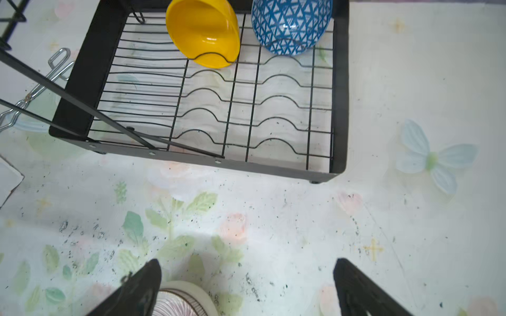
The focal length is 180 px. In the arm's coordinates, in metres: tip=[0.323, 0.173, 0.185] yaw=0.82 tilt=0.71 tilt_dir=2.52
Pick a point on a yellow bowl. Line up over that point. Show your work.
Yellow bowl: pixel (203, 28)
Going straight down, the gripper lands at: (258, 232)
Error right in the image ≈ -0.083 m
Error up in the image ≈ 0.299 m
Image right, in the arm's axes = (cos(yaw), sin(yaw)) = (cos(0.82), sin(0.82)) = (0.682, 0.731)
Image up, in the arm's axes = (-sin(yaw), cos(yaw)) = (-0.731, 0.682)
Move = error right × image right + error up × image up = -0.083 × (0.682, 0.731) + 0.299 × (-0.731, 0.682) = (-0.275, 0.143) m
Goal = tip + move = (0.323, 0.173) + (-0.275, 0.143) = (0.048, 0.316) m
Distance to move = √((-0.275)² + 0.143²) = 0.310 m
Lined up before the move (within 0.02 m)? 0.310 ≥ 0.02, so no
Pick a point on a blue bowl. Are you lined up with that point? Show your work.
Blue bowl: pixel (288, 23)
Going straight down, the gripper lands at: (258, 232)
Error right in the image ≈ 0.052 m
Error up in the image ≈ 0.281 m
Image right, in the arm's axes = (cos(yaw), sin(yaw)) = (cos(0.82), sin(0.82)) = (0.682, 0.731)
Image up, in the arm's axes = (-sin(yaw), cos(yaw)) = (-0.731, 0.682)
Move = error right × image right + error up × image up = 0.052 × (0.682, 0.731) + 0.281 × (-0.731, 0.682) = (-0.170, 0.230) m
Goal = tip + move = (0.323, 0.173) + (-0.170, 0.230) = (0.153, 0.403) m
Distance to move = √((-0.170)² + 0.230²) = 0.286 m
Lined up (within 0.02 m)? 0.286 ≥ 0.02, so no
